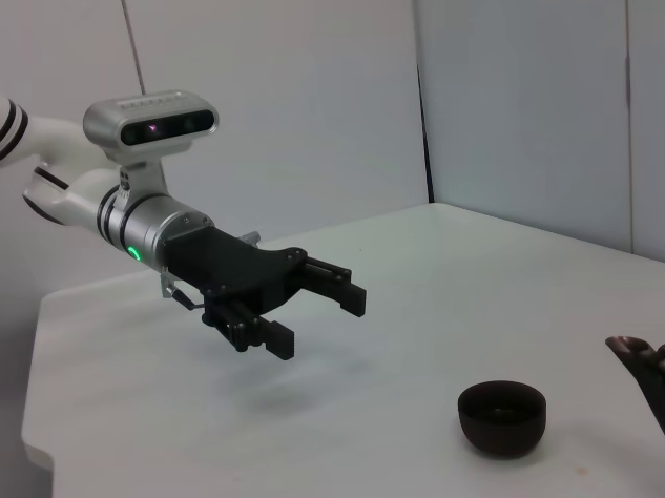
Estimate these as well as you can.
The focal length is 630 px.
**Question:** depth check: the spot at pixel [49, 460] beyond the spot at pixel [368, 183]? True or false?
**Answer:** false

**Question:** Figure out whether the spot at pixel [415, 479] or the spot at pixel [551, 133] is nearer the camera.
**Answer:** spot at pixel [415, 479]

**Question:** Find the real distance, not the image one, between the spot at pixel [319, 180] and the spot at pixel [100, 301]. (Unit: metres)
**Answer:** 0.349

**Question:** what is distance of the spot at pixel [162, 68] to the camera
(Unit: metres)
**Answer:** 0.816

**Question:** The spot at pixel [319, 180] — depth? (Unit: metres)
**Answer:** 0.940

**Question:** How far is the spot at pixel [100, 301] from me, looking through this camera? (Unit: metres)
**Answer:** 0.780

